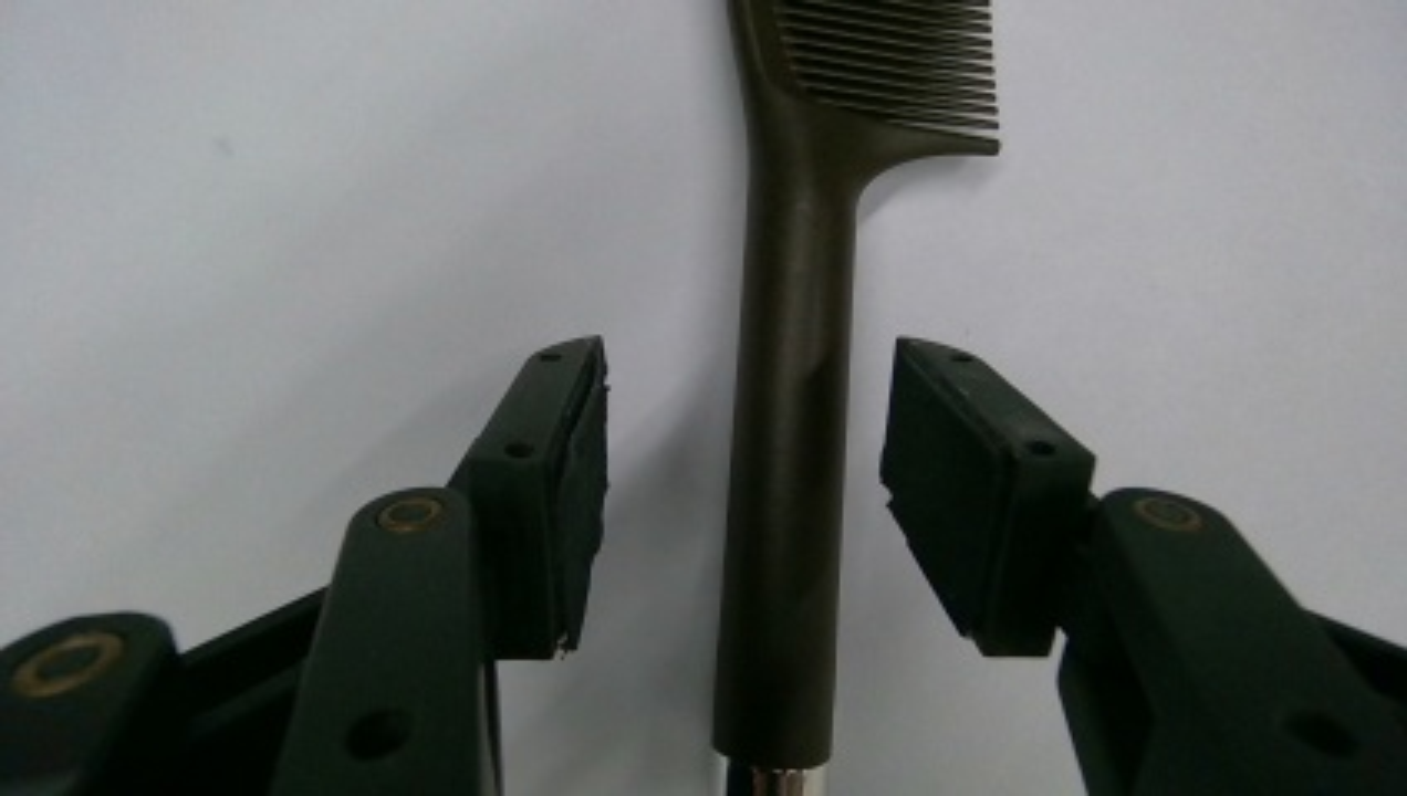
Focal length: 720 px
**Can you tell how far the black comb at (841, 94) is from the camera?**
about 124 millimeters

